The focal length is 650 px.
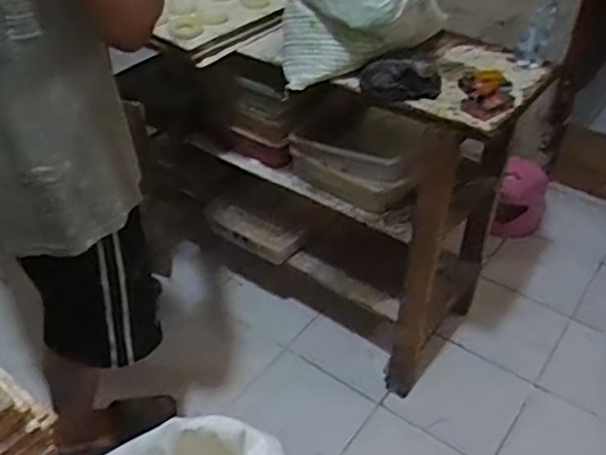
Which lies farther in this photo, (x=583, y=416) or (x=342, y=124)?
(x=583, y=416)

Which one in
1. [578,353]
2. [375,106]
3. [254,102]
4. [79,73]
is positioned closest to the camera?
[79,73]

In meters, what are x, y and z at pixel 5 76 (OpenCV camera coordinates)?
(-0.388, -0.196, 0.858)

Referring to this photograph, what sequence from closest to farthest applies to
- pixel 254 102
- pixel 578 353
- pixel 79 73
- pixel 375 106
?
pixel 79 73
pixel 375 106
pixel 254 102
pixel 578 353

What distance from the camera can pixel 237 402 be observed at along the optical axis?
1.649 metres

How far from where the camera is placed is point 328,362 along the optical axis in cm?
170.1

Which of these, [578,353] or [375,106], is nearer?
[375,106]

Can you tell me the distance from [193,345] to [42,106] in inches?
39.95

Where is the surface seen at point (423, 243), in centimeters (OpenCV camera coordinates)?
(25.5, 3.5, 137.8)

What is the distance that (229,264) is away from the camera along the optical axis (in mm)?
1914

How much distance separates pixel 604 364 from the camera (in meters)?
1.663

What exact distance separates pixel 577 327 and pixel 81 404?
1.283 meters

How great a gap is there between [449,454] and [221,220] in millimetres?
822

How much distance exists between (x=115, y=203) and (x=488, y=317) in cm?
112.5

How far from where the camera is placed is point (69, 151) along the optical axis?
0.953 meters

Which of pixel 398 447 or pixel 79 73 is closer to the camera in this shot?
pixel 79 73

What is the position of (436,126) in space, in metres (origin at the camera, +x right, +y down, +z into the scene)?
(0.250, -0.189, 1.226)

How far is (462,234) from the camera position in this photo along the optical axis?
5.672 ft

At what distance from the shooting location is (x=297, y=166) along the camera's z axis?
60.69 inches

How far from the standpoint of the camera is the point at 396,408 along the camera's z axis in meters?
1.671

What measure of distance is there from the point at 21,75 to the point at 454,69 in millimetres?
852

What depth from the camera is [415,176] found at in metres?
1.317

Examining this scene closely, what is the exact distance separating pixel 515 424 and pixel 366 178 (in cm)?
74.8
